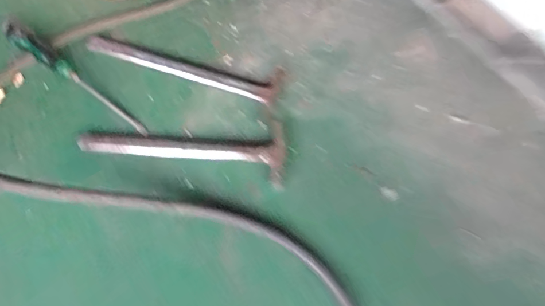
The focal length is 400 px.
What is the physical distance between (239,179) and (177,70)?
0.652 ft

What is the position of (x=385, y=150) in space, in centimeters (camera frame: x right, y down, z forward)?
(17.5, -0.4, 62.0)

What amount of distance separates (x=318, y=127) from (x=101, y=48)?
0.37 m

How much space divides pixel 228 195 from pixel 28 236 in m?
0.29

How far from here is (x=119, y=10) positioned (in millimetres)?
680

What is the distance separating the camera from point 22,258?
563mm

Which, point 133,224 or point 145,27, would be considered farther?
point 145,27

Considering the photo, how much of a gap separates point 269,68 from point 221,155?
168 mm

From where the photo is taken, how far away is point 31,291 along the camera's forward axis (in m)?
0.55

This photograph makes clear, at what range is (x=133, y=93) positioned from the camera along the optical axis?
624 millimetres

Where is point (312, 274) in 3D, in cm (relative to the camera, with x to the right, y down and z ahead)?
(5.7, 17.3, 56.9)

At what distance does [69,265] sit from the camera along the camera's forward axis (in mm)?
567

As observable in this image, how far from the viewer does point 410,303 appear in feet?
1.92

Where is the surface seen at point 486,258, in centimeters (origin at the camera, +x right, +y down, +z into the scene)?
(31.7, 15.7, 59.5)

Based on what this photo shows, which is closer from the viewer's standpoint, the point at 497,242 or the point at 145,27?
the point at 497,242

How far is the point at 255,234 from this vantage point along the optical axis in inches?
22.65

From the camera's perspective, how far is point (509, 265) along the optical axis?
58.8 centimetres

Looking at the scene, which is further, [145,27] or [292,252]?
[145,27]

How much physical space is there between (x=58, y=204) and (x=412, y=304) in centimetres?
53.5

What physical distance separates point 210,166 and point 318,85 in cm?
21.6

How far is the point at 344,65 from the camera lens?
2.164 ft
